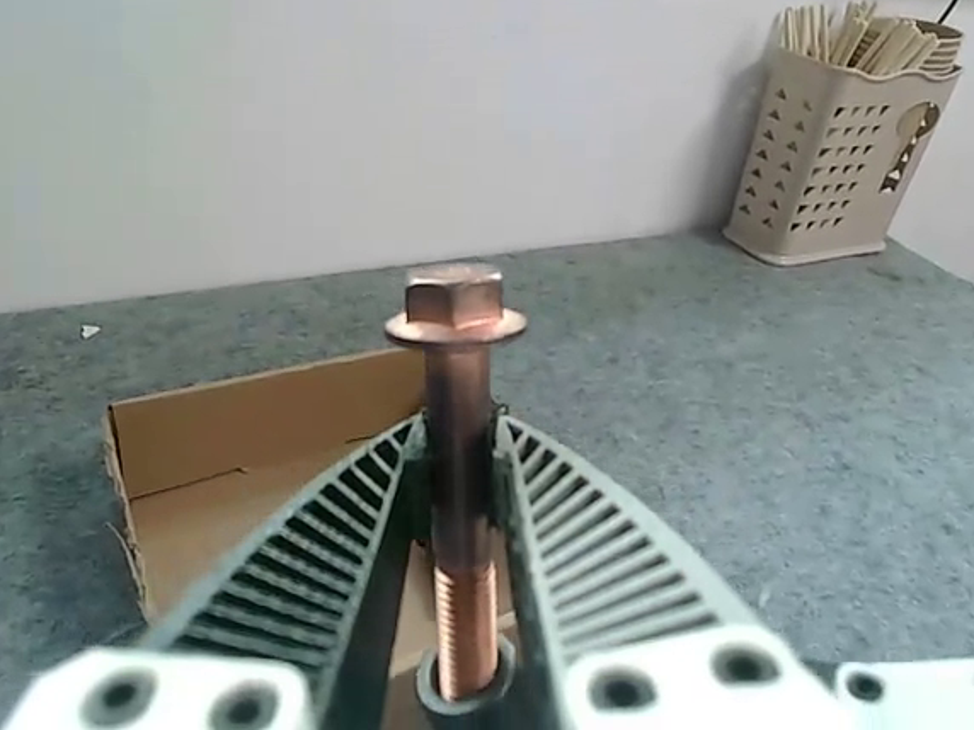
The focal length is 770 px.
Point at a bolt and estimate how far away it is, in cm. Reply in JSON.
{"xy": [457, 324], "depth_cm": 11.3}
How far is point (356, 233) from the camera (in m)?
0.52
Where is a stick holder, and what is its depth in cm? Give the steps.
Pixel: (835, 136)
Edges: (810, 261), (865, 74)
Size in pixels = √((865 - 810)² + (261 - 74)²) = 195 px
Real size ≈ 15.3 cm
Distance = focal length × real size / size in pixels = 770 × 15.3 / 195 = 60.4 cm
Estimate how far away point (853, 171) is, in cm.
61.0
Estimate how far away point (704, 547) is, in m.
0.35
